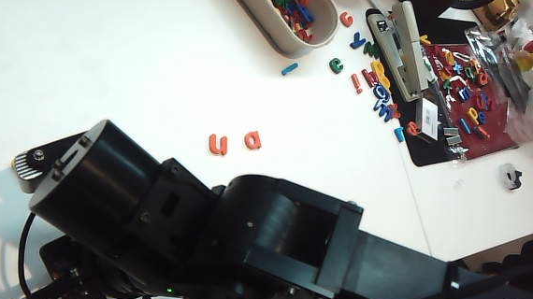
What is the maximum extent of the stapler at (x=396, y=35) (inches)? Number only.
5.5
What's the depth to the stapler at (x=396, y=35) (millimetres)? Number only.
722
